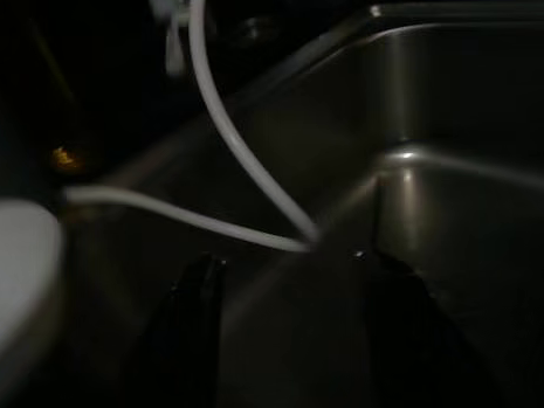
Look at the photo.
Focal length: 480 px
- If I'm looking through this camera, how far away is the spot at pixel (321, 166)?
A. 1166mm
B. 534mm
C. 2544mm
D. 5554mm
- B. 534mm
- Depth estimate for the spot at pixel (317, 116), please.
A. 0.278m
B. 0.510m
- B. 0.510m
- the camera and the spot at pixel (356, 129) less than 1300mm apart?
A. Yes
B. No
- A. Yes
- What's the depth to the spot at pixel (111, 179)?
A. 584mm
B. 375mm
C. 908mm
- B. 375mm
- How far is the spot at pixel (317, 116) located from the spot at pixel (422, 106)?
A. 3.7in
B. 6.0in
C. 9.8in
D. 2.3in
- B. 6.0in
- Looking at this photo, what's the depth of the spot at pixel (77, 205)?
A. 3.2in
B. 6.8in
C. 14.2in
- C. 14.2in
